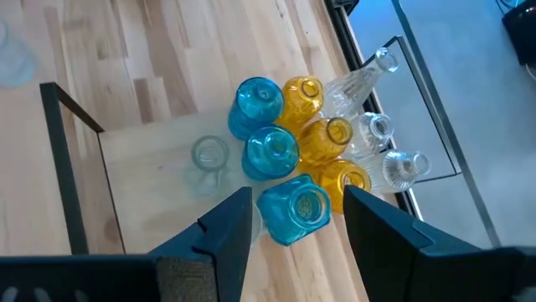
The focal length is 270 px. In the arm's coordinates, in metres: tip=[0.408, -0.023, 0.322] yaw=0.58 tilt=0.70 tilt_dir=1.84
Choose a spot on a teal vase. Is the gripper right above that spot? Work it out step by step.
Teal vase: pixel (295, 210)
Going straight down, the gripper lands at: (225, 225)
Gap right in the picture ≈ 0.055 m
Gap up in the picture ≈ 0.011 m
Picture right, in the arm's axes = (cos(yaw), sin(yaw)) = (cos(0.58), sin(0.58)) = (0.836, 0.548)
Picture up, in the arm's axes = (-sin(yaw), cos(yaw)) = (-0.548, 0.836)
Move = gap right × picture right + gap up × picture up = 0.055 × (0.836, 0.548) + 0.011 × (-0.548, 0.836) = (0.040, 0.039) m
Target = tip + move = (0.408, -0.023) + (0.040, 0.039) = (0.448, 0.016) m
Distance to move = √(0.040² + 0.039²) = 0.056 m
Lined up (within 0.02 m)? 0.056 ≥ 0.02, so no
